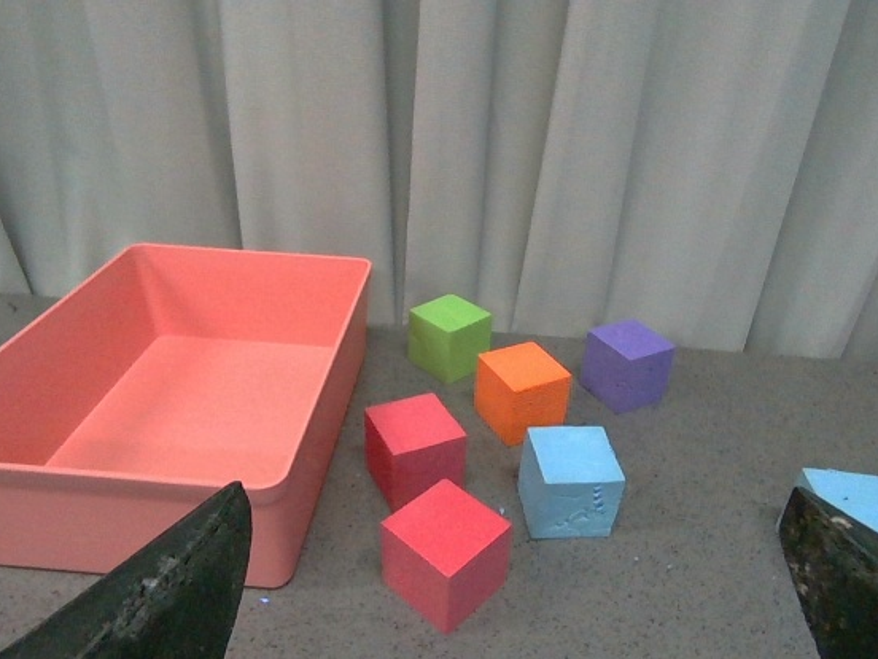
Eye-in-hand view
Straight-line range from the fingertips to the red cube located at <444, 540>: 28.9 centimetres.
